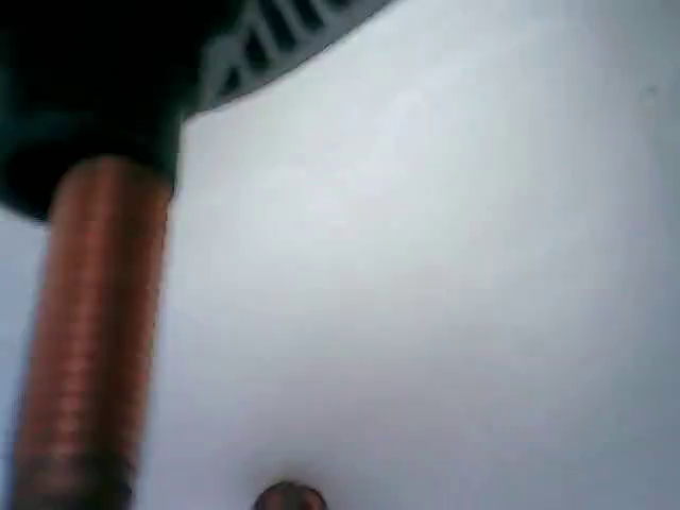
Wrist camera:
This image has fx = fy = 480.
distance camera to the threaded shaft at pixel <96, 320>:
7.9 centimeters
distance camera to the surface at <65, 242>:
8.1 centimeters
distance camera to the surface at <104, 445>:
7.7 centimeters
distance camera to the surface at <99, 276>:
8.0 centimeters
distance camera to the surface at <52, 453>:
7.5 centimeters
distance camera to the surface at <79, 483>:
7.5 centimeters
